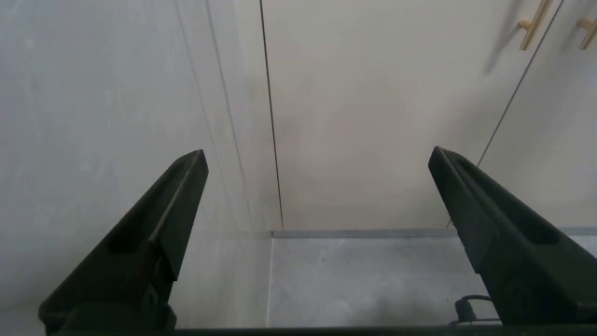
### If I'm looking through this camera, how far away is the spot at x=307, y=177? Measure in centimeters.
Approximately 56.9 centimetres.

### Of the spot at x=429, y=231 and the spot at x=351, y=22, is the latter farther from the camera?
No

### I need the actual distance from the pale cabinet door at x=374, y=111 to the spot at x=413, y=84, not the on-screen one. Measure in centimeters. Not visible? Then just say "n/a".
Roughly 6.8 centimetres in a straight line.

